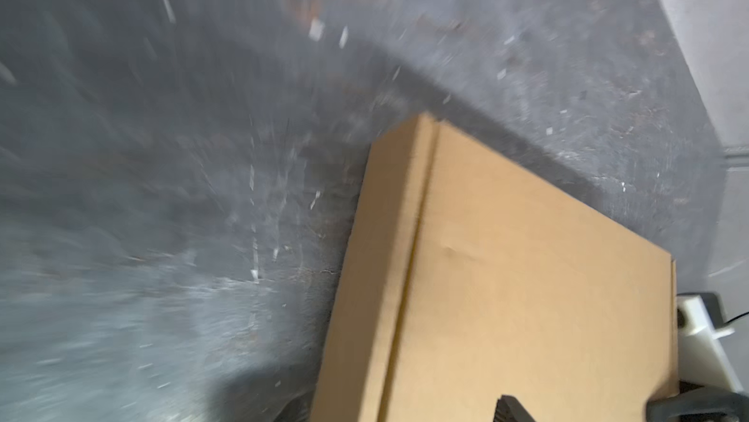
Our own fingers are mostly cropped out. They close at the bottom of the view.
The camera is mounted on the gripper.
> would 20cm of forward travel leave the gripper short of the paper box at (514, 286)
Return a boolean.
False
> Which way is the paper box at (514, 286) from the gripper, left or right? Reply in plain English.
From what I can see, right.
